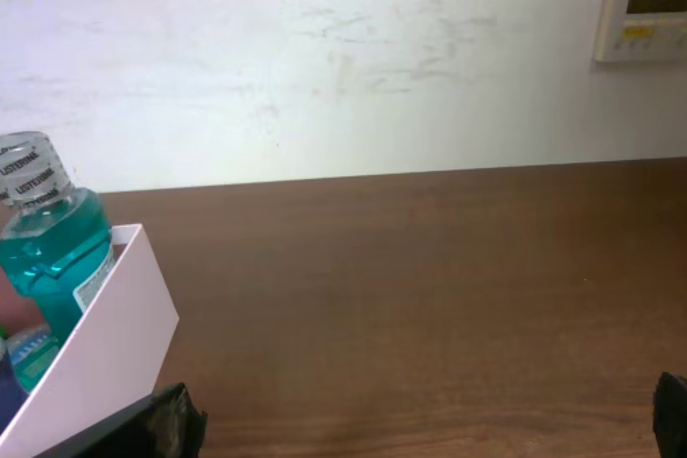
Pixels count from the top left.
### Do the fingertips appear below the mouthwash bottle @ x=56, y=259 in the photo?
Yes.

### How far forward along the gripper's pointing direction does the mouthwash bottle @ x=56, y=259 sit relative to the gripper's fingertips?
Approx. 14.2 cm.

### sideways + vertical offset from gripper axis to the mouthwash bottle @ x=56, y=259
The gripper should go 19.2 cm left and 3.5 cm down.

